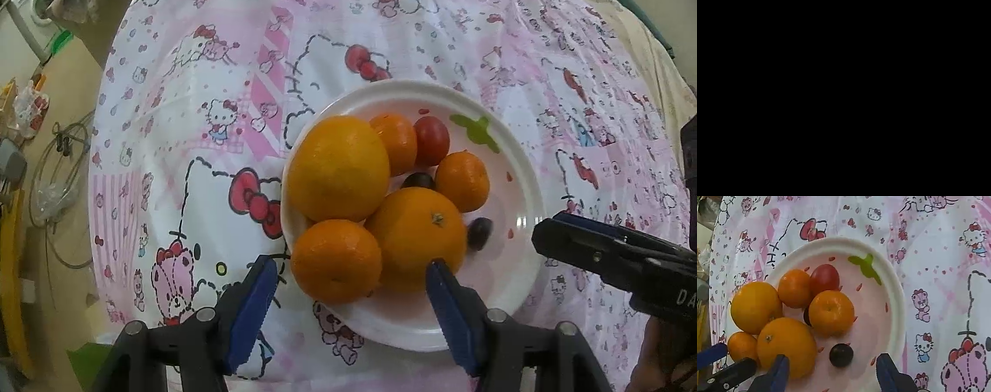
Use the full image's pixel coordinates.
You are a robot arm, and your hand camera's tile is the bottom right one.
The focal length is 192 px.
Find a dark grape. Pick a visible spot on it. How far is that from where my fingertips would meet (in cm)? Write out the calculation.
Where the fingertips would meet: pixel (834, 362), depth ~ 12.9 cm
Dark grape: pixel (841, 355), depth ~ 17.0 cm
Ahead = object depth - fingertip depth = 17.0 - 12.9 = 4.1 cm
Right of the fingertips ~ 0.7 cm
Down from the fingertips ~ 0.5 cm
Distance = sqrt(ahead**2 + right**2 + down**2) = sqrt(4.1**2 + 0.7**2 + 0.5**2) = 4.2 cm
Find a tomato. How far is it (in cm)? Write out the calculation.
Location: (825, 278)
Edge pixels: (811, 282), (839, 275)
Size in pixels = sqrt((839 - 811)**2 + (282 - 275)**2) = 29 px
Actual size ~ 3.0 cm
Depth = focal length * actual size / size in pixels = 192 * 3.0 / 29 = 19.9 cm
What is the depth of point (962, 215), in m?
0.14
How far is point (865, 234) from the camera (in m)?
0.20
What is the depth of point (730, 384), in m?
0.13
